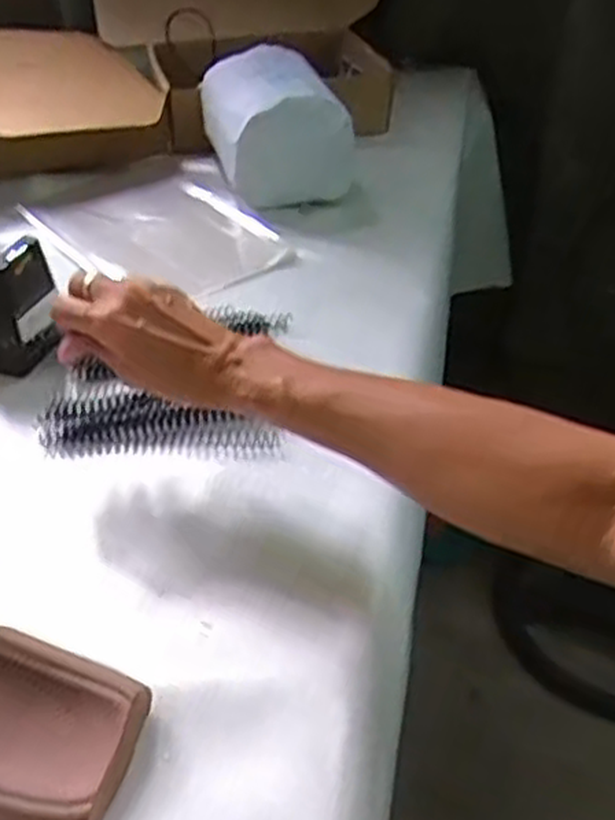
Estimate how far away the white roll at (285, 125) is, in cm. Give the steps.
Edge pixels: (272, 44), (272, 208)
Actual span ≈ 17.3 cm
Span in pixels = 208 - 44 = 164 px
Focal length ≈ 840 px
Distance = focal length × actual span / span in pixels = 840 × 17.3 / 164 = 88.6 cm
